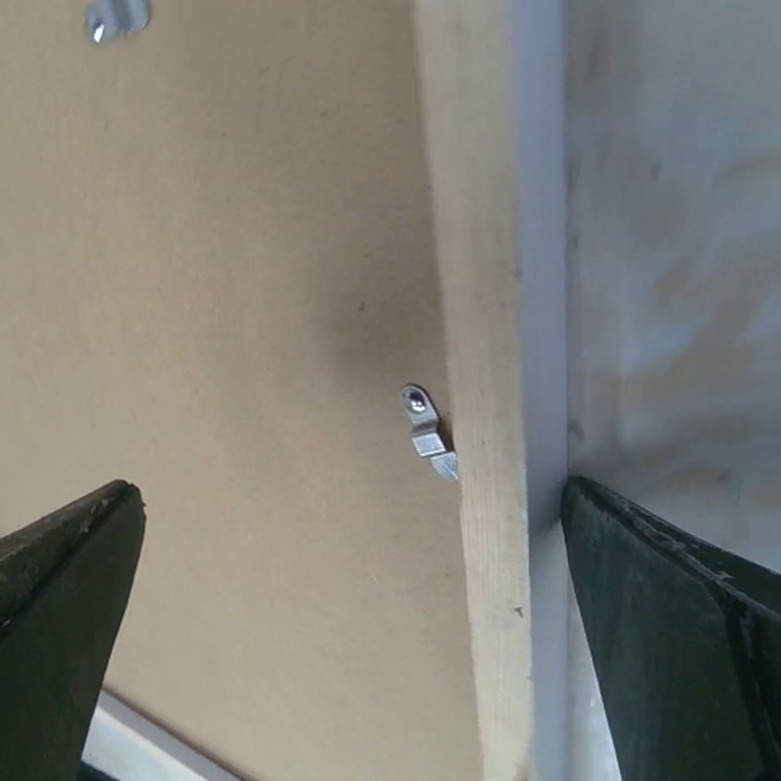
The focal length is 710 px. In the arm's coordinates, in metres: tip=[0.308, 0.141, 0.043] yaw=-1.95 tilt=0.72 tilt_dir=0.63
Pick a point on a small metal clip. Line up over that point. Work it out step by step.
Small metal clip: at (428, 435)
Spot straight below the gripper: (414, 441)
Gap right in the image ~ 0.004 m
Gap up in the image ~ 0.004 m
Image right, in the arm's axes = (cos(yaw), sin(yaw)) = (cos(-1.95), sin(-1.95)) = (-0.370, -0.929)
Image up, in the arm's axes = (-sin(yaw), cos(yaw)) = (0.929, -0.370)
Move = gap right * image right + gap up * image up = 0.004 * (-0.370, -0.929) + 0.004 * (0.929, -0.370) = (0.002, -0.005) m
Target = tip + move = (0.308, 0.141) + (0.002, -0.005) = (0.310, 0.136) m
Distance to move = sqrt(0.002**2 + (-0.005)**2) = 0.005 m
Lined up before the move (within 0.02 m)? 0.005 < 0.02, so yes
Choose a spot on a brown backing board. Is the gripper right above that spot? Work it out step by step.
Brown backing board: at (98, 236)
Spot straight below the gripper: (414, 441)
Gap right in the image ~ -0.111 m
Gap up in the image ~ 0.030 m
Image right, in the arm's axes = (cos(yaw), sin(yaw)) = (cos(-1.95), sin(-1.95)) = (-0.370, -0.929)
Image up, in the arm's axes = (-sin(yaw), cos(yaw)) = (0.929, -0.370)
Move = gap right * image right + gap up * image up = -0.111 * (-0.370, -0.929) + 0.030 * (0.929, -0.370) = (0.069, 0.092) m
Target = tip + move = (0.308, 0.141) + (0.069, 0.092) = (0.377, 0.233) m
Distance to move = sqrt(0.069**2 + 0.092**2) = 0.115 m
Lined up (within 0.02 m)? 0.115 >= 0.02, so no
